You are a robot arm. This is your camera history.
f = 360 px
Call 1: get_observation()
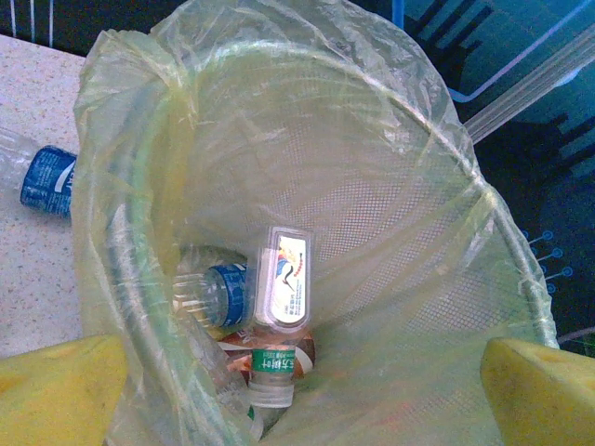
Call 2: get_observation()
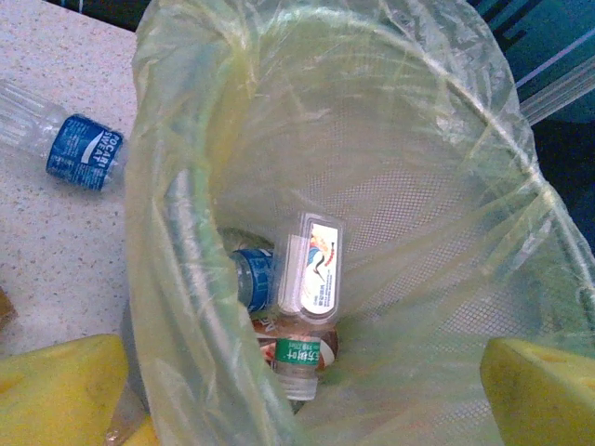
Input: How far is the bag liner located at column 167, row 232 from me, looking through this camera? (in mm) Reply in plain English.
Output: Looks like 85 millimetres.
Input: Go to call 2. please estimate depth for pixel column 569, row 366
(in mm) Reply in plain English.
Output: 73 millimetres.
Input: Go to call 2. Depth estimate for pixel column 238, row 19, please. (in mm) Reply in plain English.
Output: It's about 136 millimetres away.
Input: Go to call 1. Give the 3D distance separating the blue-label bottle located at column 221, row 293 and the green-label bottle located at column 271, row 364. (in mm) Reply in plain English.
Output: Just about 87 millimetres.
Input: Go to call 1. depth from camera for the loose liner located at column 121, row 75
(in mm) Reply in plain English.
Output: It's roughly 139 millimetres from the lens.
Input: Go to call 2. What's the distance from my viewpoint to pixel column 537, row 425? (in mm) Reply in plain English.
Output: Close to 72 millimetres.
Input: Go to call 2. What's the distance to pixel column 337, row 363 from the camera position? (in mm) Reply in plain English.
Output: About 365 millimetres.
